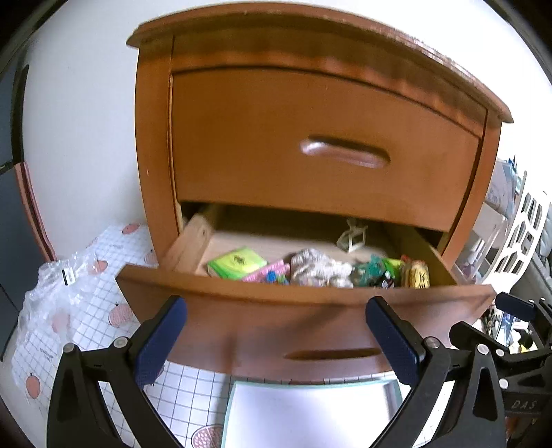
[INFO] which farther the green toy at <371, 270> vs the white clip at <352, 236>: white clip
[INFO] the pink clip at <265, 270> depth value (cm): 25.9
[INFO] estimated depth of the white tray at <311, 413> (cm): 25.7
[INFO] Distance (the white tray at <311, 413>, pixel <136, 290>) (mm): 331
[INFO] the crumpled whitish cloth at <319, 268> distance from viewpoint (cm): 25.6
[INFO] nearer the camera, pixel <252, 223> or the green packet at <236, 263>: green packet at <236, 263>
